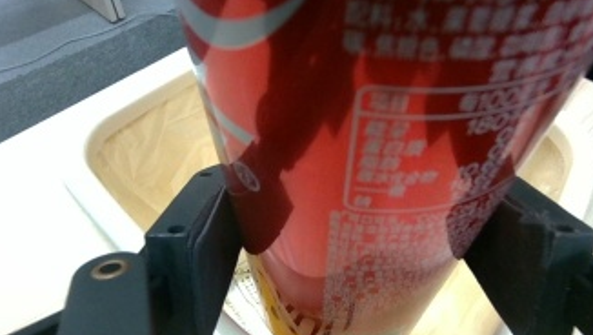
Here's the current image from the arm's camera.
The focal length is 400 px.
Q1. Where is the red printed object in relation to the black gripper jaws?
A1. The red printed object is between the two black gripper jaws.

Q2. The tub at pixel (130, 141) vs the surface at (199, 206): is the first one nearer the camera?
A2. No

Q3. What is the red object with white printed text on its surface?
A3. It is a beverage can.

Q4. Do you think the surface at (115, 128) or the surface at (381, 268) is closer to the camera? Tell me briefly.
A4. That's the surface at (381, 268).

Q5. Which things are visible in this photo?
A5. The photo shows a red can, black gripper jaws, a pale tub-like container, a white surface and a grey floor.

Q6. Give me the depth of the can at pixel (371, 128). Round it. Tell me briefly.
A6. 5cm.

